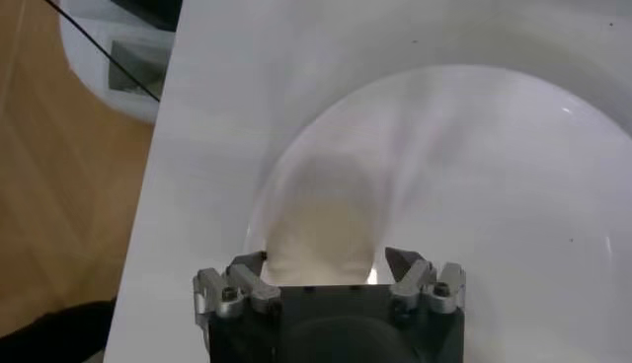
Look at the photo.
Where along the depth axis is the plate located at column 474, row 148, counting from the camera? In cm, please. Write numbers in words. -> Twenty-five centimetres.
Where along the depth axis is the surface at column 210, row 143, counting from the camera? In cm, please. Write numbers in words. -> Twenty-eight centimetres.
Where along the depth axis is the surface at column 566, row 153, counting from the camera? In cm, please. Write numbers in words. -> Twenty-five centimetres.
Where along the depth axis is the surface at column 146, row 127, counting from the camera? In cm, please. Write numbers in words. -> One hundred four centimetres.
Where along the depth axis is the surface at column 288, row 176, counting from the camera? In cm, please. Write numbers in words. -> Twenty-five centimetres.
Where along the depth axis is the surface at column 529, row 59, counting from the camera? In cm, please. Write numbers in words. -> Twenty-six centimetres.
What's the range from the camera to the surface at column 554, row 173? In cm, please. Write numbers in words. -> Twenty-five centimetres.
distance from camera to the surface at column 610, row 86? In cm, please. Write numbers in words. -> Twenty-six centimetres.
